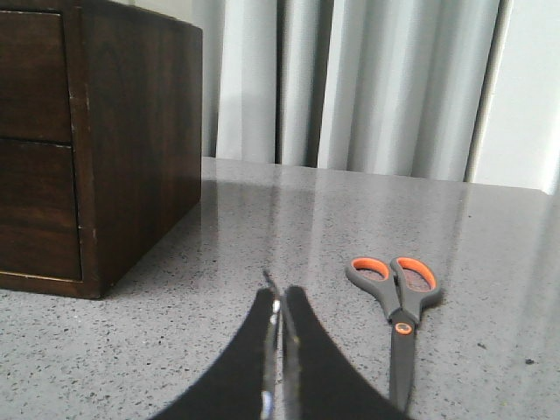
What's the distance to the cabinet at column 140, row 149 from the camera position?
roughly 350 mm

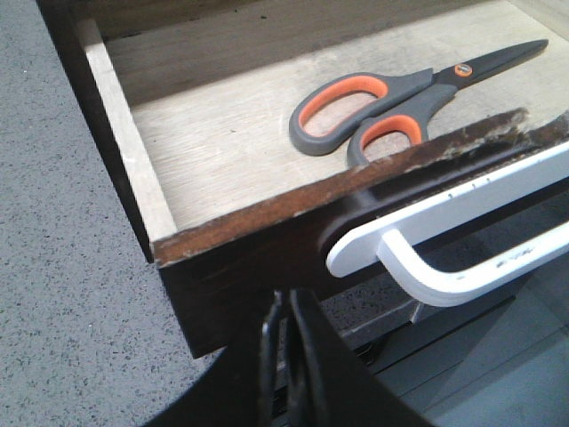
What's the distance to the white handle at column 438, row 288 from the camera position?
roughly 147 mm

